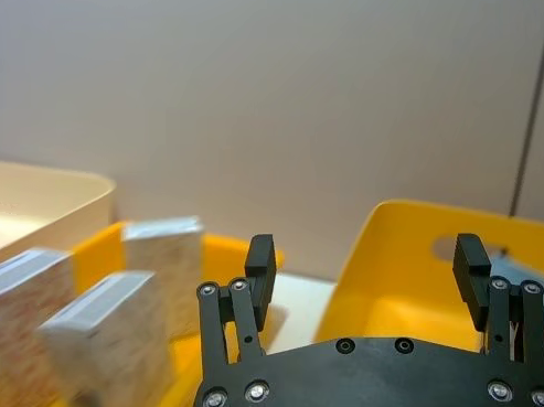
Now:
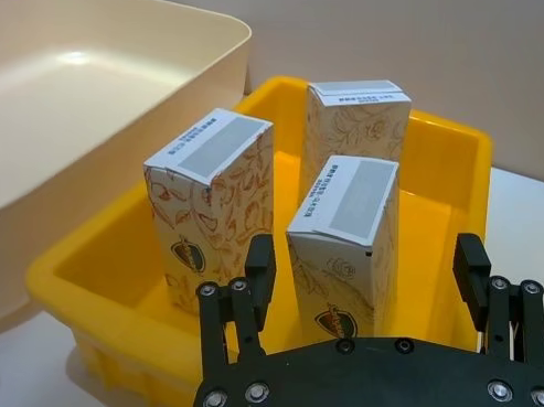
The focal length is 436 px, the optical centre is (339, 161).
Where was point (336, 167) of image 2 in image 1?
[106, 281]
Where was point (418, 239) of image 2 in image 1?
hidden
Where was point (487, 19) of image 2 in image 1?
[290, 163]
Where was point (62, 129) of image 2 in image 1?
out of view
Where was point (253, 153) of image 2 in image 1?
[47, 279]
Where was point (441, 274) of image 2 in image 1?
hidden
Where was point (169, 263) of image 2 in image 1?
out of view
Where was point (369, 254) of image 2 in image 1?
[92, 336]
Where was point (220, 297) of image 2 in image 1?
on the gripper
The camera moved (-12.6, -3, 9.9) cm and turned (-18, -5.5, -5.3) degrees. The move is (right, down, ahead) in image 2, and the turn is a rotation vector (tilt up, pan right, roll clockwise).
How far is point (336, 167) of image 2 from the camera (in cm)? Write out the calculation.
In image 1: (106, 281)
Lens distortion: small
Corrected for the turn = (106, 281) rotated by (18, 5.5, 5.3) degrees = (160, 121)
Shift in x = 160 - 336 = -176 px
Pixels from centre = 160 - 339 = -179 px
Depth = (focal length * move right - pixels from centre * move ahead) / shift = (436 * (-12.6) - (-179) * 9.9) / (-176) = (-5493.6 - (-1772.1)) / (-176) = -3721.5 / (-176) = 21.1 cm
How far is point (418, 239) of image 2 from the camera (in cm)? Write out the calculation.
In image 1: hidden, so can't triangulate
Depth ~ 31.8 cm
